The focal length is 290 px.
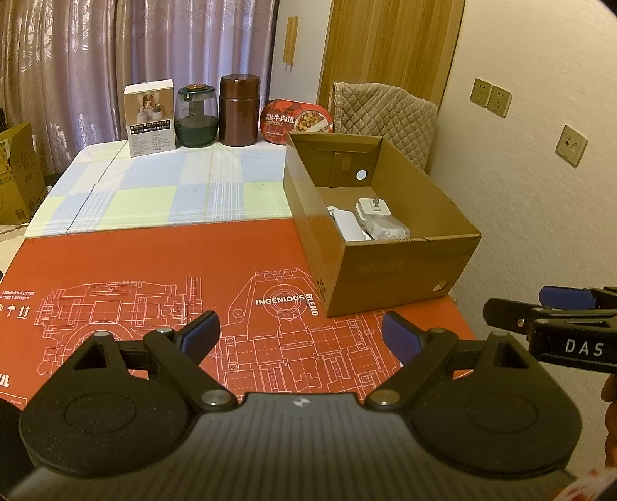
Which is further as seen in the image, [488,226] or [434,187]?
[488,226]

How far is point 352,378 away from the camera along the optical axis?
1.024 feet

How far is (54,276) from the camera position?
1.140ft

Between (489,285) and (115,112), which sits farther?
(115,112)

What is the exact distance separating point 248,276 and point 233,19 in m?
1.439

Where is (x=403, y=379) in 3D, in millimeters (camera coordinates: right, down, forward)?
(27, 35, 67)

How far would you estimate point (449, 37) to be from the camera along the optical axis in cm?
73.2

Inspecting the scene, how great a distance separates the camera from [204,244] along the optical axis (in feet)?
1.495

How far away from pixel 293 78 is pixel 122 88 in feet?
3.118

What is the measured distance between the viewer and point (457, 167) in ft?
3.005

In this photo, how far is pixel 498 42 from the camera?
0.588 metres

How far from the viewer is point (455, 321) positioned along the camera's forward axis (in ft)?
1.268

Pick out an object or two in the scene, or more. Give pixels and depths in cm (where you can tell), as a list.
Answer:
- red oval meal tub [297,121]: 74.3 cm
- white printed carton [150,118]: 61.0 cm
- glossy brown cylindrical canister [238,110]: 68.8 cm
- rounded glass jar [195,116]
- red printed mat [154,270]: 39.9 cm
- pastel checked cloth [162,189]: 55.9 cm

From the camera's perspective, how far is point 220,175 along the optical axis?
0.624m

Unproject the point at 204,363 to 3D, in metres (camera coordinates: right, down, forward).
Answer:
(-0.112, 0.137, 0.304)

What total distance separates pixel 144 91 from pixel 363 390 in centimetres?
75.8

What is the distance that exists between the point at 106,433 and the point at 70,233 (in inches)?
22.11

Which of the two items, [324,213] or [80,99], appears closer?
[324,213]
